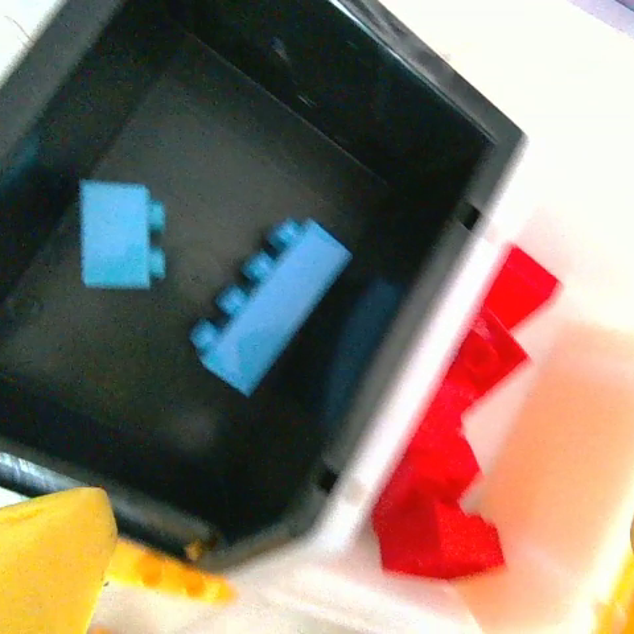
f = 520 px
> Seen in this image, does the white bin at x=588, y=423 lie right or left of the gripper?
right
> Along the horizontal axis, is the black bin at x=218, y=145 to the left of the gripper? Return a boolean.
true
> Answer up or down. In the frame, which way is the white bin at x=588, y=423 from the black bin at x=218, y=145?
down
